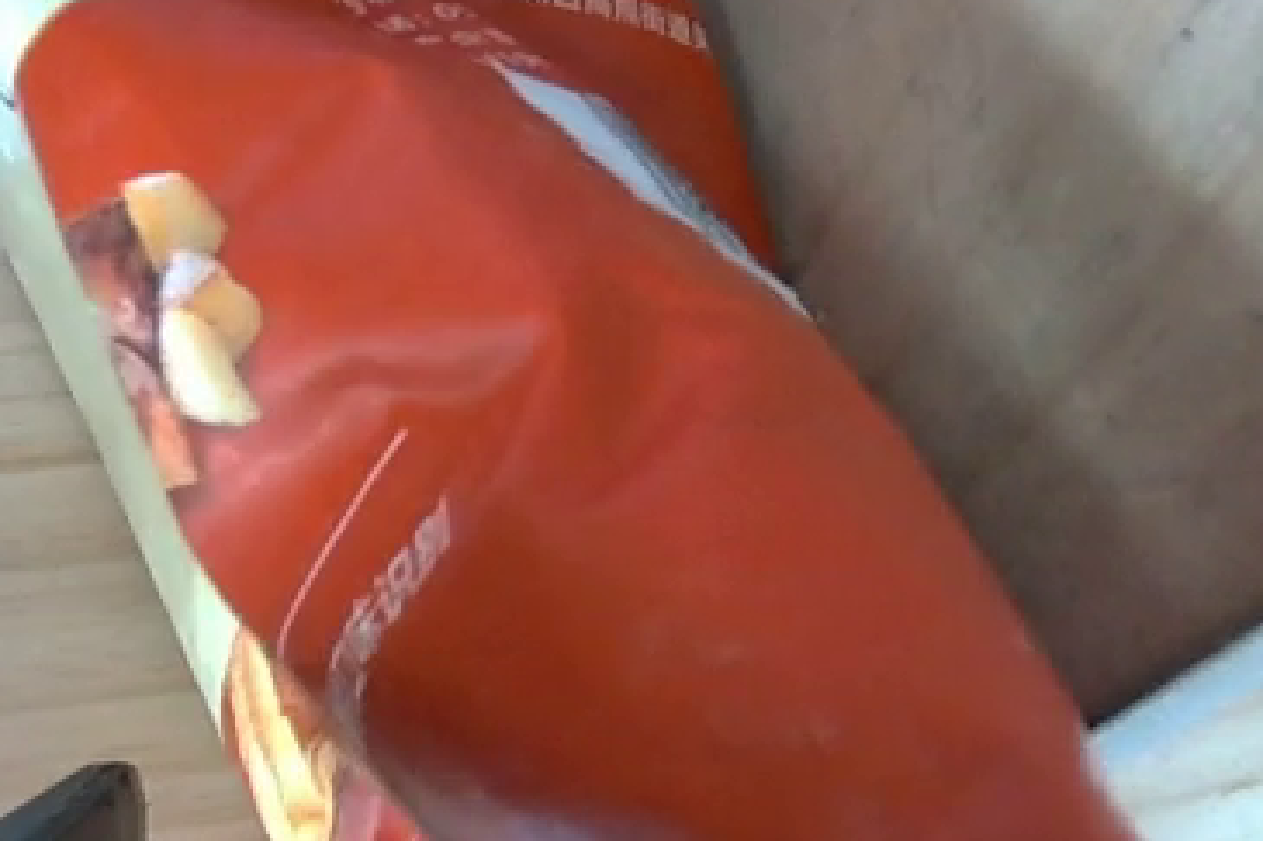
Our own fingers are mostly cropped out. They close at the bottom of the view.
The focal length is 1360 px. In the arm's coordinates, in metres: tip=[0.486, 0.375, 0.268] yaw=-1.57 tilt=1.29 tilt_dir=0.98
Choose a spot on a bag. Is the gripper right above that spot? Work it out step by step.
Bag: pixel (375, 129)
Going straight down, the gripper lands at: (782, 753)
Offset right in the picture ≈ 0.030 m, after correcting for the viewing angle (in raw pixels, the point is left of the landing spot)
Offset up in the picture ≈ 0.068 m
Picture right, in the arm's axes = (cos(yaw), sin(yaw)) = (cos(-1.57), sin(-1.57)) = (0.001, -1.000)
Picture up, in the arm's axes = (-sin(yaw), cos(yaw)) = (1.000, 0.001)
Move = offset right × picture right + offset up × picture up = 0.030 × (0.001, -1.000) + 0.068 × (1.000, 0.001) = (0.068, -0.030) m
New position = tip + move = (0.486, 0.375) + (0.068, -0.030) = (0.554, 0.345) m
Length of the move = √(0.068² + (-0.030)²) = 0.074 m
Lined up (within 0.02 m)? 0.074 ≥ 0.02, so no
